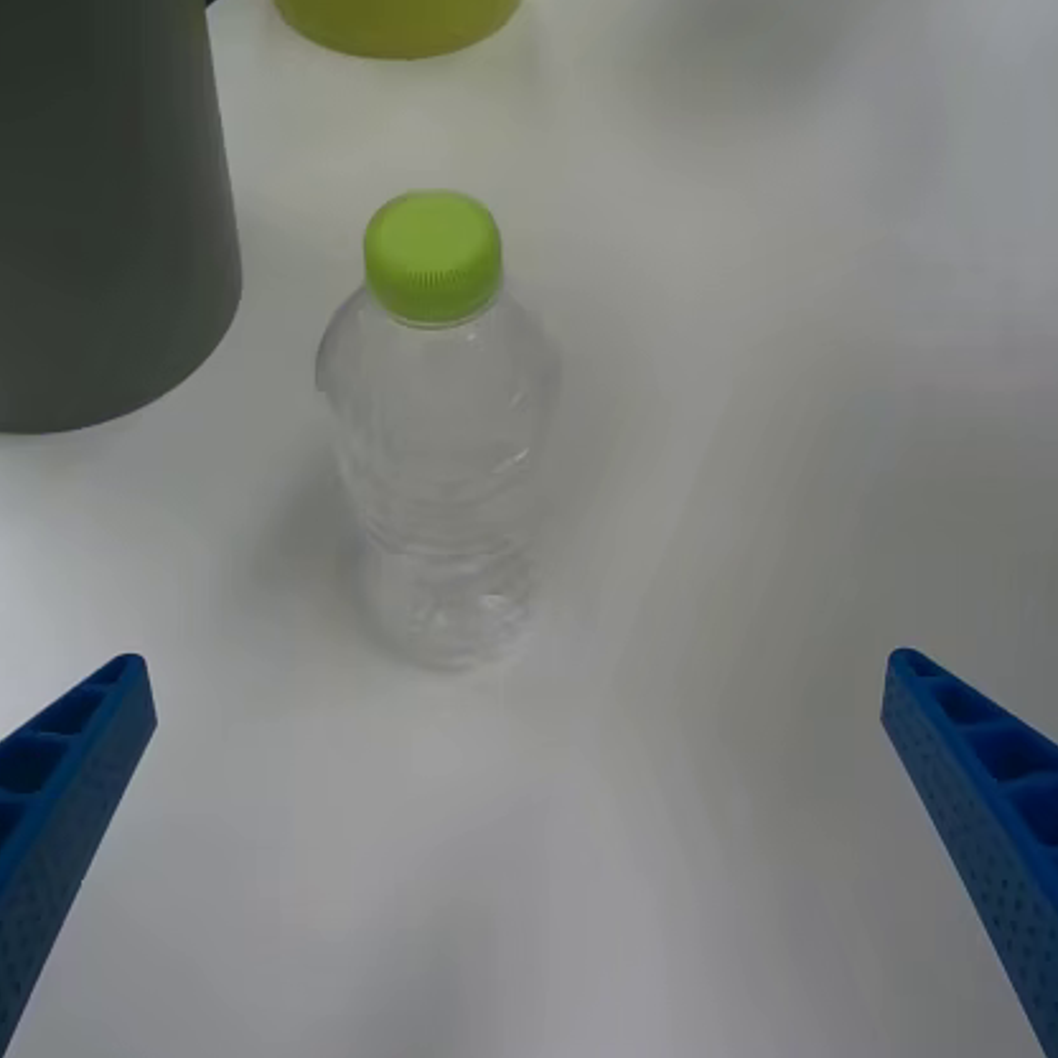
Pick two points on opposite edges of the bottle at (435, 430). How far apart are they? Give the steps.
True size ~ 6.0 cm
Edge pixels: (336, 453), (550, 404)
Size in the image = sqrt((550 - 336)**2 + (453 - 404)**2) = 220 px
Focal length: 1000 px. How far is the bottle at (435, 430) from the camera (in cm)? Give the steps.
Distance = focal length * true size / size in the image = 1000 * 6.0 / 220 = 27.3 cm
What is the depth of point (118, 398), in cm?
42.6
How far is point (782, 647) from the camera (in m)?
0.390
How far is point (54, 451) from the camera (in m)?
0.425
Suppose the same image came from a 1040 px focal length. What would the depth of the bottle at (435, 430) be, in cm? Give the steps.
Distance = focal length * true size / size in the image = 1040 * 6.0 / 220 = 28.4 cm
